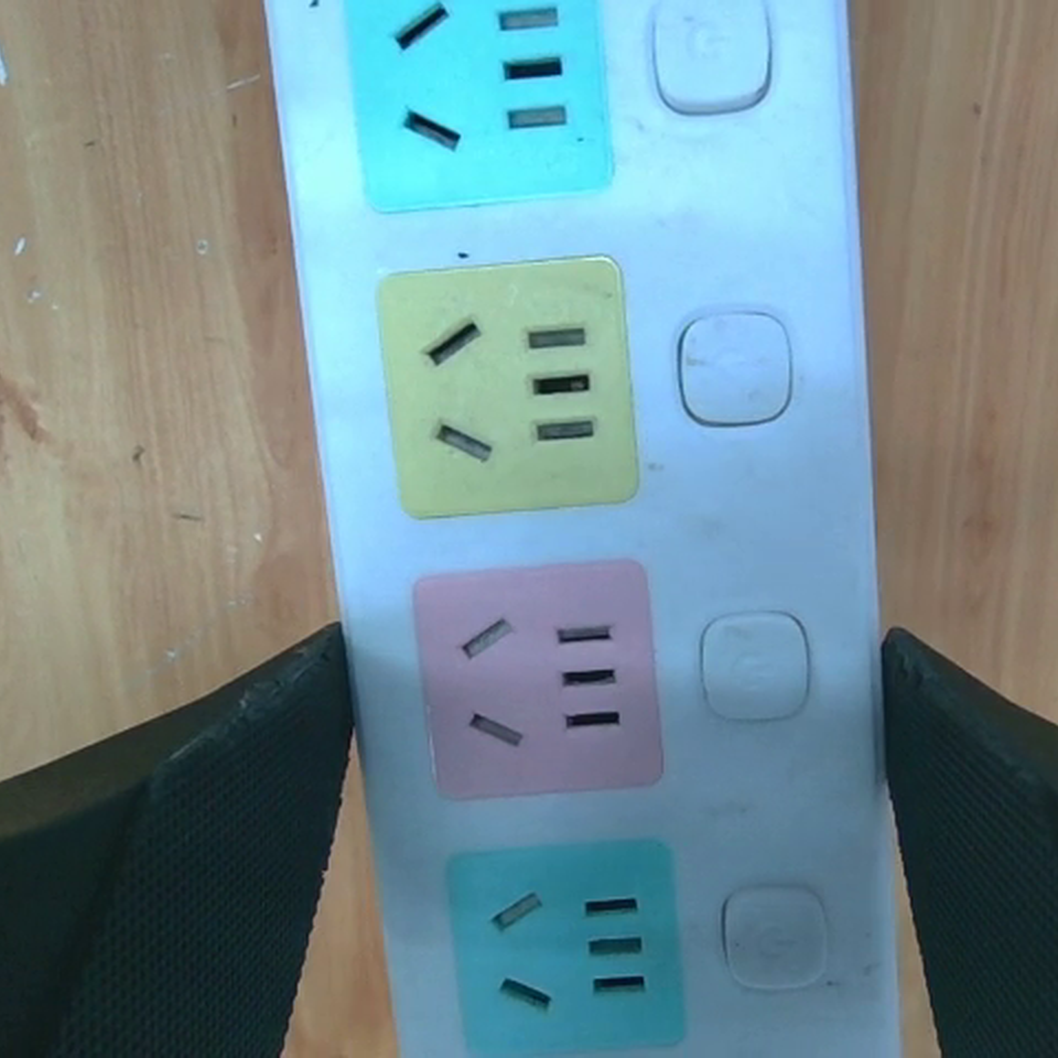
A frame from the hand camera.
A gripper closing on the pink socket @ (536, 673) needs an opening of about 3 cm.
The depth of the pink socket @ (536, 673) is 14 cm.
